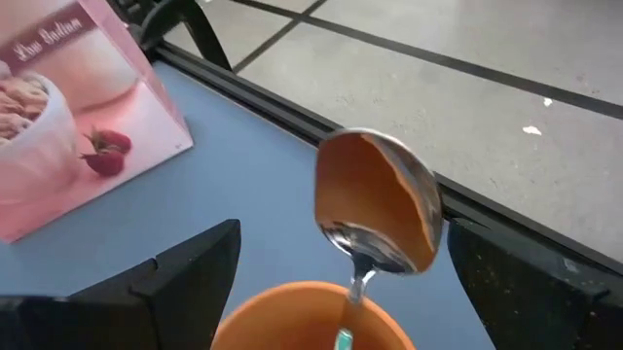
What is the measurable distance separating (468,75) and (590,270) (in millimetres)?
1596

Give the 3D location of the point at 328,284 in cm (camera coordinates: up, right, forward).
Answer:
(-3.7, 0.6, 10.8)

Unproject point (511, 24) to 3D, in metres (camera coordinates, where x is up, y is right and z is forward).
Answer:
(0.769, 1.003, 1.568)

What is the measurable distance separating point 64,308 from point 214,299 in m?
0.048

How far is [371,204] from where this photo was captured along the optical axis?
8.7 centimetres

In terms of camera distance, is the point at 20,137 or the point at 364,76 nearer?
the point at 20,137

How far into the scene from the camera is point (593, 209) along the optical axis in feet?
3.339

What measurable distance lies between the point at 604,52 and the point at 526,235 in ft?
5.691

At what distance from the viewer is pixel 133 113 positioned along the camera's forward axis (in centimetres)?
25.1

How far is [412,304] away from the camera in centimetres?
18.9

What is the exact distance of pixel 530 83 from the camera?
134.8 centimetres

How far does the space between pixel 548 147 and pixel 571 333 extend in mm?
1394

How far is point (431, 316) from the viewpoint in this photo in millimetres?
184

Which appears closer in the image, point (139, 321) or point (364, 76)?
point (139, 321)

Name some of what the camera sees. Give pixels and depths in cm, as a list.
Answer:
- spoon [375,214]: 8.8 cm

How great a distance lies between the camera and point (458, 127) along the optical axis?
1293 mm

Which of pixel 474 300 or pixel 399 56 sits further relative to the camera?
pixel 399 56

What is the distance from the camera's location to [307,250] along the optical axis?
0.733 feet
